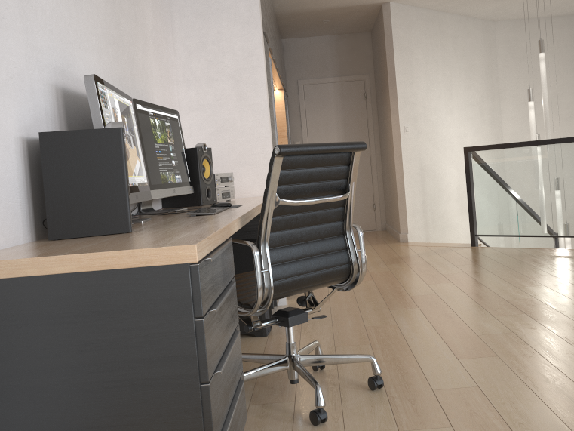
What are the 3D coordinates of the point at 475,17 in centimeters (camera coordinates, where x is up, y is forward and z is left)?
(257, 852, -245)

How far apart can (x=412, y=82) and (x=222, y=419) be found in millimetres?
6422

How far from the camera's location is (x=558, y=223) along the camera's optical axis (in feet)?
19.7

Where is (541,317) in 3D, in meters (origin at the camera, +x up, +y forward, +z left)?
(-0.55, 3.60, -1.38)

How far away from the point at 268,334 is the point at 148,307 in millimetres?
2303

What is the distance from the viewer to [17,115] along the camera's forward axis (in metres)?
2.03

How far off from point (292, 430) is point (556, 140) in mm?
4522

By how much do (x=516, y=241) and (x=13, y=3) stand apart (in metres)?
6.25

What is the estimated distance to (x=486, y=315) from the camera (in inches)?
148

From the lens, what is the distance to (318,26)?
8312mm

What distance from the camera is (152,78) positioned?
382 centimetres

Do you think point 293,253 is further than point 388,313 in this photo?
No

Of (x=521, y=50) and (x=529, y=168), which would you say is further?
(x=521, y=50)

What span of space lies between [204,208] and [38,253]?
4.68ft

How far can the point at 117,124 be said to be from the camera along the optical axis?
7.01 feet

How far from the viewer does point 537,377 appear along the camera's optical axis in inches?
105

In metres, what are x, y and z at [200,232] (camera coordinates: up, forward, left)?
(-0.05, 1.89, 0.24)

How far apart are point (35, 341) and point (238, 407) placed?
69 centimetres

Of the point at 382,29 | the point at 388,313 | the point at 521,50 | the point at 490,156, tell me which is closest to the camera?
the point at 388,313

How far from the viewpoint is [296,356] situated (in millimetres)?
2671

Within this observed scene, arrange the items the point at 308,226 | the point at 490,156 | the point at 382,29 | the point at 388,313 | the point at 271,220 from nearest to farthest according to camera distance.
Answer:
1. the point at 271,220
2. the point at 308,226
3. the point at 388,313
4. the point at 490,156
5. the point at 382,29

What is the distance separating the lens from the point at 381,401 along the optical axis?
8.39 ft

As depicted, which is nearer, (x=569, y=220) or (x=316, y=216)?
(x=316, y=216)
